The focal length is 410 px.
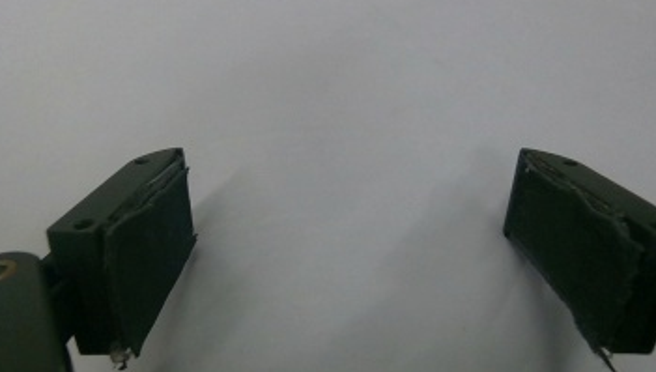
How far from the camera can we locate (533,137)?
0.115 metres

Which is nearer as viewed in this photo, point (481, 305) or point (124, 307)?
point (124, 307)

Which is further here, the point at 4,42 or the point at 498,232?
the point at 4,42

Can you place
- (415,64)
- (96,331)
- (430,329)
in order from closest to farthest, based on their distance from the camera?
(96,331)
(430,329)
(415,64)

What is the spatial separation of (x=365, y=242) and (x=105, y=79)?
0.096m

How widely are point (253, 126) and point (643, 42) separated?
0.417ft

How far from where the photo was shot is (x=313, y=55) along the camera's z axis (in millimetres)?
130

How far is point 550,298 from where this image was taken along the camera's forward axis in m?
0.097

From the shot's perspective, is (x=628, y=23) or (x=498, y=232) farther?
(x=628, y=23)

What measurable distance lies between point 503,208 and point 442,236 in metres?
0.019

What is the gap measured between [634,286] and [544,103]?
2.88 inches

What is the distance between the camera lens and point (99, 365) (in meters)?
0.091

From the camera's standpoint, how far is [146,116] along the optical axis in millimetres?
120

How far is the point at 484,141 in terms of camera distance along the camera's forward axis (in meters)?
0.115

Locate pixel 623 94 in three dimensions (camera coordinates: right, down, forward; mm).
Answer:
(88, -27, 121)

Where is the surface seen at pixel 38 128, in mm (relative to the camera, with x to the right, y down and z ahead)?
(-87, -17, 119)

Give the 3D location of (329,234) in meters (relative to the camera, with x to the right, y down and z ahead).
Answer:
(0.000, 0.012, 0.104)

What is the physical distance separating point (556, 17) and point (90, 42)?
0.156 meters

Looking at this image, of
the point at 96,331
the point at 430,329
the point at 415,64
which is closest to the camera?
the point at 96,331

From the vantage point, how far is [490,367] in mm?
90

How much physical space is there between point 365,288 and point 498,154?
0.174ft

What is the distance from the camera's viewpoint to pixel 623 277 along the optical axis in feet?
0.205

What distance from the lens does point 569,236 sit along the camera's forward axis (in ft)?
0.240
